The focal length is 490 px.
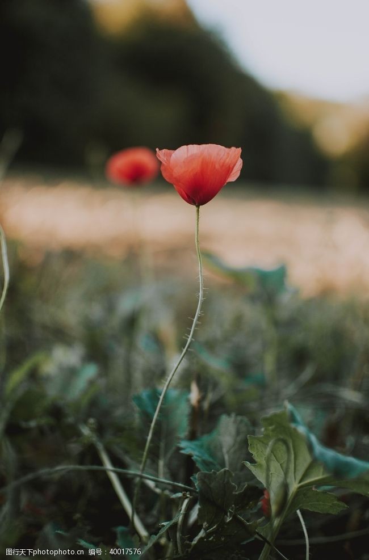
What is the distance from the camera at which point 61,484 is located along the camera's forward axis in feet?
2.28

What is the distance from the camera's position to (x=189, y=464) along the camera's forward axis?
575 millimetres

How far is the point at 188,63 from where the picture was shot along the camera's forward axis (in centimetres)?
1334

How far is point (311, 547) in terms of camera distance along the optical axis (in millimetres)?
523

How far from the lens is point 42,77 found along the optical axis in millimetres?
8352

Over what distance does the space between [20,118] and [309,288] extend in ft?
26.1

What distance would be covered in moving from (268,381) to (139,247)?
113cm

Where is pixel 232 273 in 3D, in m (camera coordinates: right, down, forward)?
(0.09, -0.01, 0.89)

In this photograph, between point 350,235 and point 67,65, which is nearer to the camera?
point 350,235

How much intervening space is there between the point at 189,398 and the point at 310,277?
1.15 metres

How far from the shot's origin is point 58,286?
1.32 meters

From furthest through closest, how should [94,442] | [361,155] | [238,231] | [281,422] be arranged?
1. [361,155]
2. [238,231]
3. [94,442]
4. [281,422]

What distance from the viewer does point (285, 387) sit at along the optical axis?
0.96 meters

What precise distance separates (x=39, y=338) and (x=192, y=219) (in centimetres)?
218

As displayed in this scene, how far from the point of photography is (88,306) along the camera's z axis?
1.21 m

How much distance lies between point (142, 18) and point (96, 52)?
507 centimetres

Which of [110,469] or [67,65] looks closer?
[110,469]

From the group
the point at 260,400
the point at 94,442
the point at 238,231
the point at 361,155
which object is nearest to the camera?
the point at 94,442

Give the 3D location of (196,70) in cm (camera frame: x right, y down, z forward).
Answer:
(32, -572, 1341)

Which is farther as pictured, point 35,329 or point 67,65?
point 67,65

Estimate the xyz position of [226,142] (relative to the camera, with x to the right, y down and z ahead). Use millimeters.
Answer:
(1174, -3828, 13680)

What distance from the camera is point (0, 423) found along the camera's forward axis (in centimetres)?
61

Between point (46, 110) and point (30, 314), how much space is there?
8.67 metres
